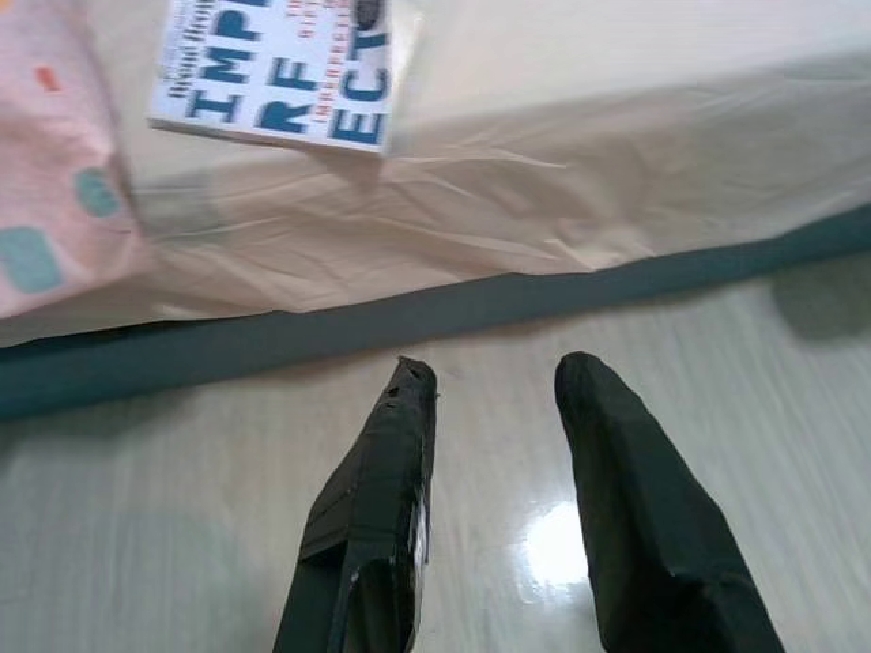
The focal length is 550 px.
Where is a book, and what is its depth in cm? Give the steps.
Location: (279, 70)
Endpoints: (160, 58), (399, 78)
Apparent size = √((399 − 160)² + (78 − 58)²) = 240 px
True size ≈ 21.2 cm
Distance = focal length × true size ÷ apparent size = 550 × 21.2 ÷ 240 = 48.6 cm
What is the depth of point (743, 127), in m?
0.497
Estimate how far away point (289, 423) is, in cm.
79.1
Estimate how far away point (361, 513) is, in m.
0.065
